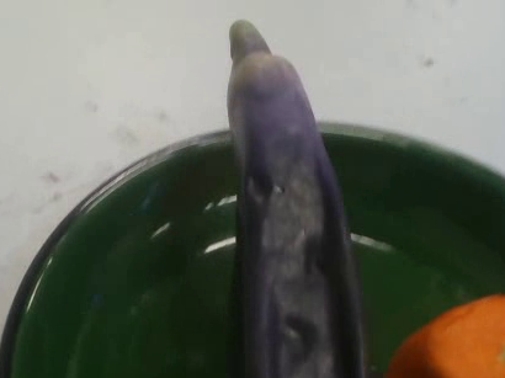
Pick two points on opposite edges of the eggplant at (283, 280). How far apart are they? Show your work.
Physical span: about 2.9 cm
Endpoints: (233, 285), (355, 273)
Span in pixels = sqrt((355 - 233)^2 + (285 - 273)^2) = 123 px
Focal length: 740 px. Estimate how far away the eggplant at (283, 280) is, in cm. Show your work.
Depth = focal length * physical span / span in pixels = 740 * 2.9 / 123 = 17.4 cm
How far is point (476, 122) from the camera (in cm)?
35.7
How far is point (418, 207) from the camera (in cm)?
30.3
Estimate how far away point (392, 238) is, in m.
0.305
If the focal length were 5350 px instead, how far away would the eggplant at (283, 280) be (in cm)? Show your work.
Depth = focal length * physical span / span in pixels = 5350 * 2.9 / 123 = 126.1 cm
